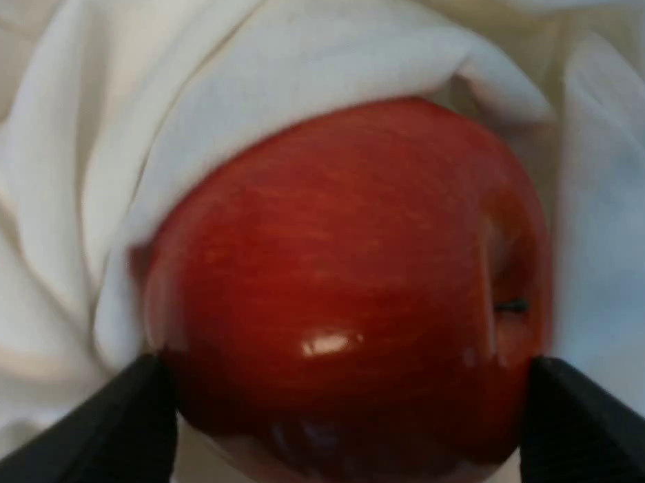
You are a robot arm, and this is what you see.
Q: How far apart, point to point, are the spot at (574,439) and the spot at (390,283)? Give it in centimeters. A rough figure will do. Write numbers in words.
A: four centimetres
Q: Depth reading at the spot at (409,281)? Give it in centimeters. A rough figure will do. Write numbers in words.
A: nine centimetres
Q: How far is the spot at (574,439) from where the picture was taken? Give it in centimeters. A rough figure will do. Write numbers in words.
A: nine centimetres
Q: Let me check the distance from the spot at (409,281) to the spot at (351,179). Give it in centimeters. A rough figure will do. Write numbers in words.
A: two centimetres
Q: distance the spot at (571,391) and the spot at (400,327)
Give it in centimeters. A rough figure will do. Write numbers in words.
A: three centimetres
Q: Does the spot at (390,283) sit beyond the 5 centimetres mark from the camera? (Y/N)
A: Y
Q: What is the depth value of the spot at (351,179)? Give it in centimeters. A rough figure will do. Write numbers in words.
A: ten centimetres
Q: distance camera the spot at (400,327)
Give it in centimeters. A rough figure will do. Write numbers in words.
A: nine centimetres
